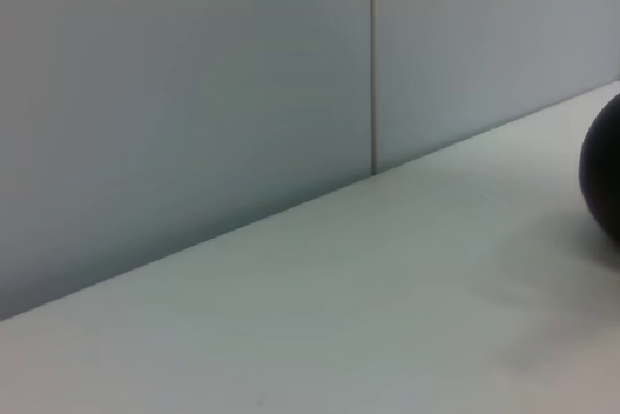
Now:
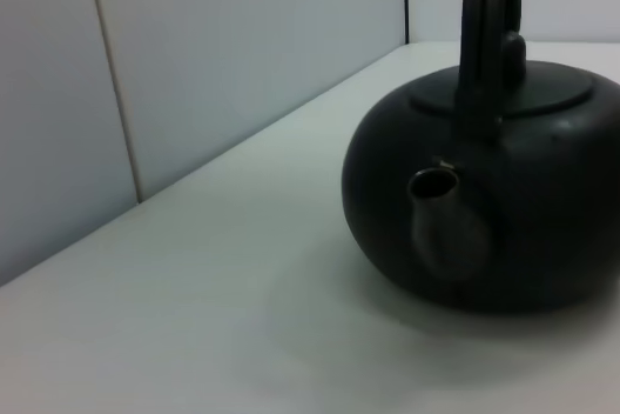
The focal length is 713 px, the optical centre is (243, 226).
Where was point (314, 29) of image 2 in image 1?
[542, 50]
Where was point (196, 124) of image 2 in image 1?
[430, 116]
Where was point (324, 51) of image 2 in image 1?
[549, 71]
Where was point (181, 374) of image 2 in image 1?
[431, 287]
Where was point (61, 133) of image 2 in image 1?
[329, 103]
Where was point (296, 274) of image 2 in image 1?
[527, 235]
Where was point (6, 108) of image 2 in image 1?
[295, 75]
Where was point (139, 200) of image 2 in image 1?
[373, 173]
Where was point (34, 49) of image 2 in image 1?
[323, 31]
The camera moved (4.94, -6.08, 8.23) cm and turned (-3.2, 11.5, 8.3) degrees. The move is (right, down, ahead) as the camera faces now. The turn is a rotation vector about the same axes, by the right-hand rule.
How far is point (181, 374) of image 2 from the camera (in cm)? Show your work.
In image 1: (431, 287)
Lens distortion: small
With the camera's turn undone = (431, 287) rotated by (3.2, -11.5, -8.3) degrees = (288, 229)
Parallax in y = 229 - 374 = -145 px
Pixels from centre = 229 - 226 = 3 px
Depth = (focal length · move down - pixels from centre · move ahead) / parallax = (713 · (-6.08) - 3 · 8.23) / (-145) = (-4335.04 - 24.69) / (-145) = -4359.73 / (-145) = 30.1 cm
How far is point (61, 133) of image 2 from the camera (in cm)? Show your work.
In image 1: (329, 103)
Lens distortion: small
With the camera's turn undone = (329, 103) rotated by (3.2, -11.5, -8.3) degrees = (164, 61)
Parallax in x = 164 - 61 = 103 px
Pixels from centre = 164 - 243 = -79 px
Depth = (focal length · move right - pixels from centre · move ahead) / parallax = (713 · 4.94 - (-79) · 8.23) / 103 = (3522.22 - (-650.17)) / 103 = 4172.39 / 103 = 40.5 cm
